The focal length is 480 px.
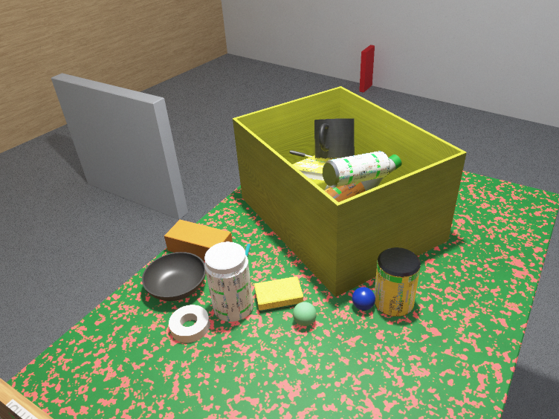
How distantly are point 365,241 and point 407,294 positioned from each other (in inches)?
4.74

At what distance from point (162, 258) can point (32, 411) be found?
0.421m

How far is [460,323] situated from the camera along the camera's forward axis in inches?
33.73

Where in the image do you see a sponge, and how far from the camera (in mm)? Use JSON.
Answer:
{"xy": [278, 294], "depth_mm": 902}

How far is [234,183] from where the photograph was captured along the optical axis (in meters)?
2.893

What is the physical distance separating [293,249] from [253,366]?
29.0cm

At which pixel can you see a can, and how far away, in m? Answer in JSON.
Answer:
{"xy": [396, 281], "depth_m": 0.819}

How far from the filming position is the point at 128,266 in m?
2.349

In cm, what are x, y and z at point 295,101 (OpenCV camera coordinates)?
(3.8, -25.6, 113.2)

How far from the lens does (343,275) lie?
901 millimetres

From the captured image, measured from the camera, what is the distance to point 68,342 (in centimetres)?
87.0

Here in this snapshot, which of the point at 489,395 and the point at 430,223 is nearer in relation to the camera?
the point at 489,395

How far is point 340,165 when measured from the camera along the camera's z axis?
89.6cm

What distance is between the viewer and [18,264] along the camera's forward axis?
2.406 metres

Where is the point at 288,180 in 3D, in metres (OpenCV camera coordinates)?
(0.018, -0.057, 0.925)

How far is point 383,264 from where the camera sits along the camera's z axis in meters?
0.832

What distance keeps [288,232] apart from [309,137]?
30.6 centimetres

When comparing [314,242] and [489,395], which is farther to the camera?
[314,242]

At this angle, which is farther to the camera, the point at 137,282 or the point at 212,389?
the point at 137,282
